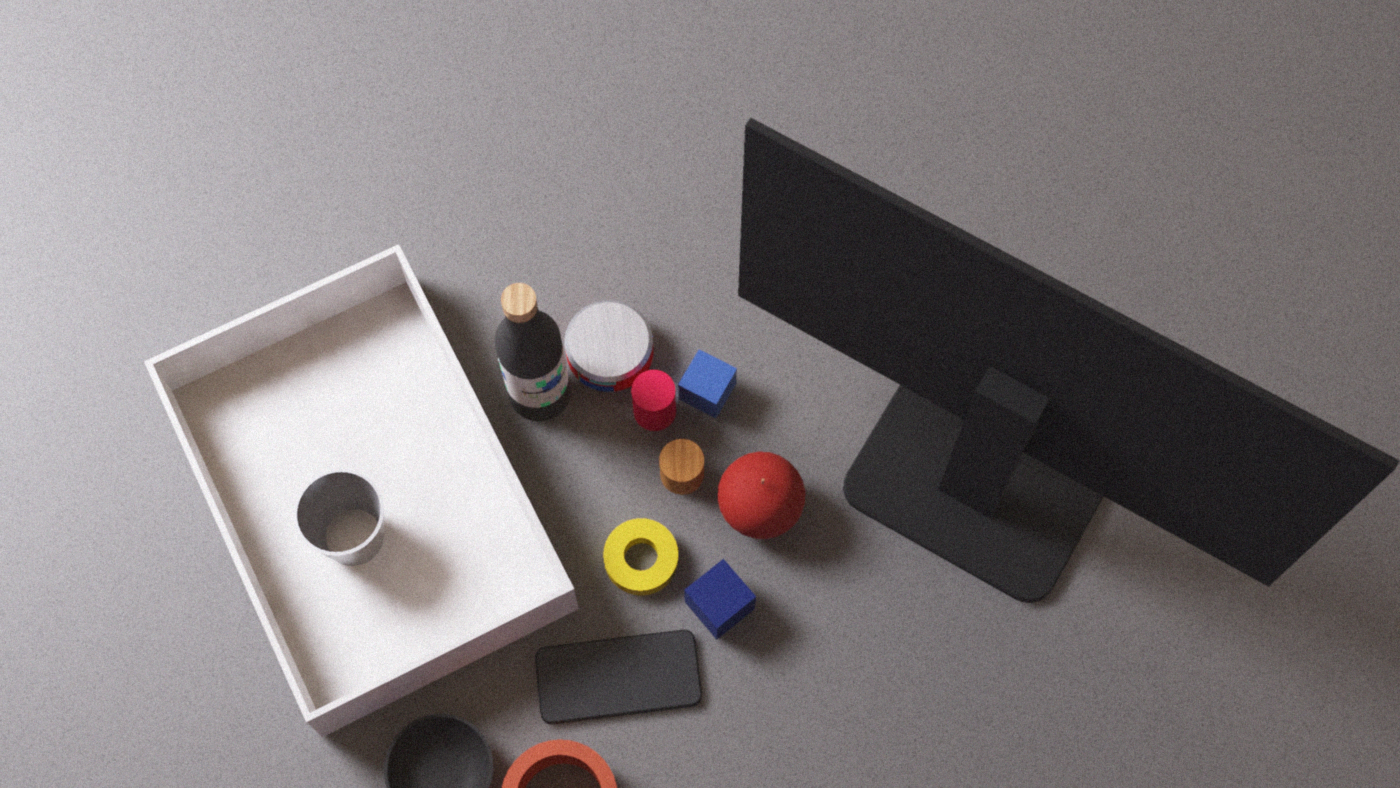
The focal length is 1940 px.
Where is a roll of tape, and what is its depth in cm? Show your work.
Position in the image: (632, 537)
Endpoints: (635, 519), (646, 594)
Span in pixels = sqrt((646 - 635)^2 + (594 - 519)^2) = 76 px
Real span: about 7.2 cm
Depth = focal length * real span / span in pixels = 1940 * 7.2 / 76 = 183.8 cm
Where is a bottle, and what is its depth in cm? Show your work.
Position in the image: (531, 356)
Endpoints: (499, 359), (561, 344)
Span in pixels = sqrt((561 - 499)^2 + (359 - 344)^2) = 64 px
Real span: about 5.7 cm
Depth = focal length * real span / span in pixels = 1940 * 5.7 / 64 = 172.8 cm
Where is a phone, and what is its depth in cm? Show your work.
Position in the image: (618, 677)
Endpoints: (538, 686), (698, 666)
Span in pixels = sqrt((698 - 538)^2 + (686 - 666)^2) = 161 px
Real span: about 14.8 cm
Depth = focal length * real span / span in pixels = 1940 * 14.8 / 161 = 178.3 cm
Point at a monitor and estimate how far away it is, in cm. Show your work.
Position in the image: (1027, 392)
Endpoints: (739, 282), (1284, 570)
Span in pixels = sqrt((1284 - 739)^2 + (570 - 282)^2) = 616 px
Real span: about 52.8 cm
Depth = focal length * real span / span in pixels = 1940 * 52.8 / 616 = 166.3 cm
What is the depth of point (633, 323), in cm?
186.9
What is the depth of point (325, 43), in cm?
201.6
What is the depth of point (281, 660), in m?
1.716
